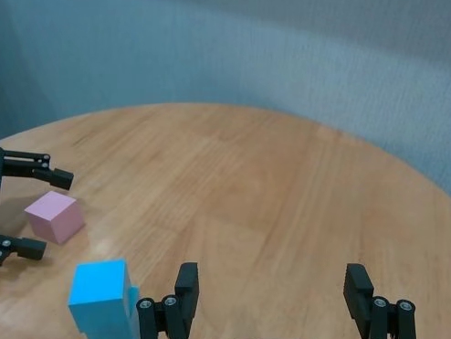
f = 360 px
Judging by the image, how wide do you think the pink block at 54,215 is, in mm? About 48 mm across.
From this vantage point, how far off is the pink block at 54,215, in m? I'd say 0.301 m.
